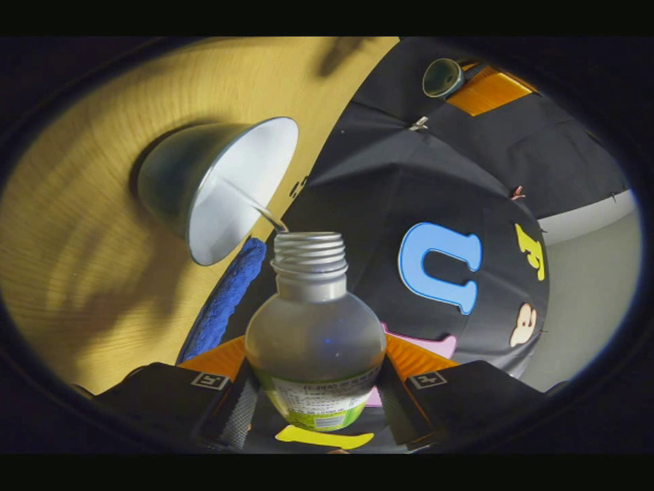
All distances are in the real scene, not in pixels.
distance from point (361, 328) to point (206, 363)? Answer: 3.1 in
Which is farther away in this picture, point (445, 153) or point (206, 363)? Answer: point (445, 153)
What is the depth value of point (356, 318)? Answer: 3.6 in
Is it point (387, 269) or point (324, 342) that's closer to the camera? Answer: point (324, 342)
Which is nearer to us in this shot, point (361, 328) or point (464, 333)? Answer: point (361, 328)
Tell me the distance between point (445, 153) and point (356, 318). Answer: 30.9 in
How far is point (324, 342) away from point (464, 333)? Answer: 24.7 in
